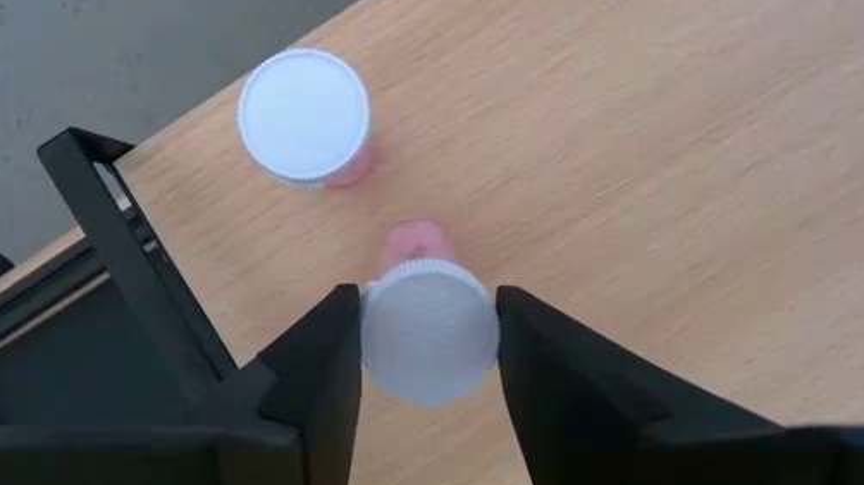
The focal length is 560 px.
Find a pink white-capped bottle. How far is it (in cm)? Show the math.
Pixel: (305, 109)
Opposite edges: (297, 48), (311, 187)
Apparent size = sqrt((311 - 297)^2 + (187 - 48)^2) = 140 px
True size: about 2.7 cm
Distance = focal length * true size / apparent size = 560 * 2.7 / 140 = 10.8 cm
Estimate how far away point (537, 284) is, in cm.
16.0
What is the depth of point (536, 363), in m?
0.08
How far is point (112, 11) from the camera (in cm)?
116.1
